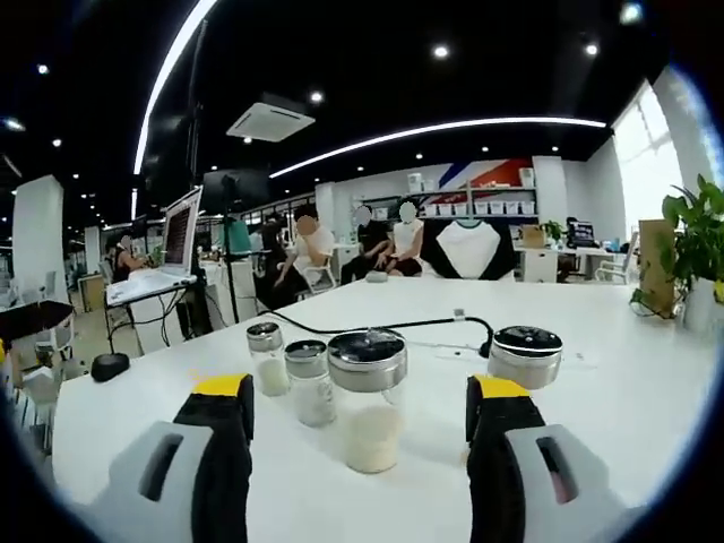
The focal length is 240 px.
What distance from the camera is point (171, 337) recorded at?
52.12 inches

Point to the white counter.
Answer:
(634,396)

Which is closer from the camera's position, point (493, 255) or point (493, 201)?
point (493, 255)

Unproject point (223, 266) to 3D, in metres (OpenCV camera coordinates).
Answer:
(-1.134, -0.035, 1.752)

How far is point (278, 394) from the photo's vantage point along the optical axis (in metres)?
0.26

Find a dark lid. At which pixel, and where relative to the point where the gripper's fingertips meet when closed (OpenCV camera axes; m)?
(525, 350), offset (0.092, -0.006, -0.011)

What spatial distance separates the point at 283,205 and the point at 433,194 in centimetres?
376.6

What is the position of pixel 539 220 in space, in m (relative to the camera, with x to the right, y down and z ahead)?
(3.362, -0.952, 3.487)

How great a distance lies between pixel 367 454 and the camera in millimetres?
143

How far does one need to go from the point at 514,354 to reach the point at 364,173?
5.89m

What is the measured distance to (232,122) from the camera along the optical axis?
90.59 inches

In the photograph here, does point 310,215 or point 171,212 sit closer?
point 171,212

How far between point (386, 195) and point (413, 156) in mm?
1142

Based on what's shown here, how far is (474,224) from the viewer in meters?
1.06

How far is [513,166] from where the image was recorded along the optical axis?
12.455 feet

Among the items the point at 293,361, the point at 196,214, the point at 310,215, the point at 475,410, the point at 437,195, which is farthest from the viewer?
the point at 437,195

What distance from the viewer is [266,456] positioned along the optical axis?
6.33 inches

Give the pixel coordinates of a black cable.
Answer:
[396, 327]

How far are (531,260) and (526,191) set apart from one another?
2.63 meters

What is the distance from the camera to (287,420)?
0.716ft
